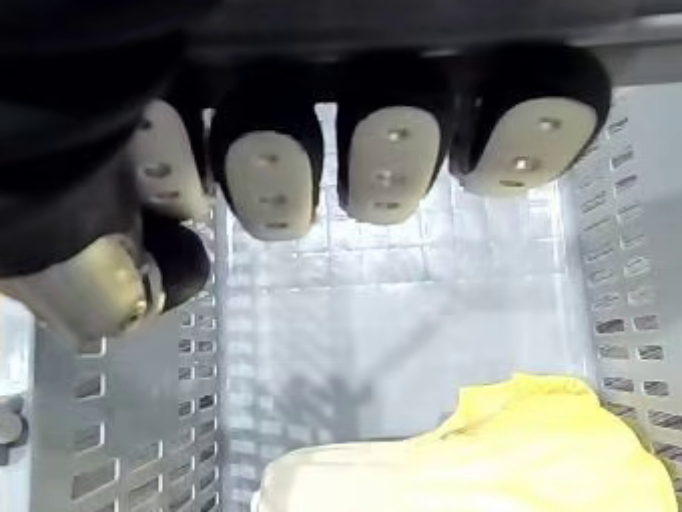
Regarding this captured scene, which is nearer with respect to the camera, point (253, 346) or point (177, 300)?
point (177, 300)

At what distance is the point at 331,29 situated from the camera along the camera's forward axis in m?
0.076

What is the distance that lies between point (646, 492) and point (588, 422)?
3.4 cm

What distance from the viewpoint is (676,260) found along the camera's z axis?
0.872 ft

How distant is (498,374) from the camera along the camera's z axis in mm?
347

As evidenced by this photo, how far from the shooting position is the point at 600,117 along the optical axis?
83 millimetres

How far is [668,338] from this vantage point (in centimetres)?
27.7

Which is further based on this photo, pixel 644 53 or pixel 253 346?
pixel 253 346

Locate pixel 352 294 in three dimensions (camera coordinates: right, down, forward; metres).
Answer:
(0.006, 0.022, 0.355)

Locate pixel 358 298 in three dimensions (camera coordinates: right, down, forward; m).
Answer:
(0.009, 0.024, 0.355)

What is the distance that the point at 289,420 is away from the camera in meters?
0.344

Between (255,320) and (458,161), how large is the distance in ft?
0.871

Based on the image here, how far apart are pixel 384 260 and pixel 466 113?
265 millimetres

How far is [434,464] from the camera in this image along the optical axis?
300 millimetres

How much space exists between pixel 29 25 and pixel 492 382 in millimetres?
330

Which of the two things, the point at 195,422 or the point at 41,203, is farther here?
the point at 195,422

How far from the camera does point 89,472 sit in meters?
0.201

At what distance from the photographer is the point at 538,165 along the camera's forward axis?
93mm

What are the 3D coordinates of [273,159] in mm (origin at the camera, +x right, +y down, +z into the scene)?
(-10, -14, 85)

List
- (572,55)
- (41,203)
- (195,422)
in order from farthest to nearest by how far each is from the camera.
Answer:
(195,422), (572,55), (41,203)

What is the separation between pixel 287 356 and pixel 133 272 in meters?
0.268

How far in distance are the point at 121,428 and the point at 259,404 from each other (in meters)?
0.127

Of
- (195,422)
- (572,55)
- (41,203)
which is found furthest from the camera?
(195,422)
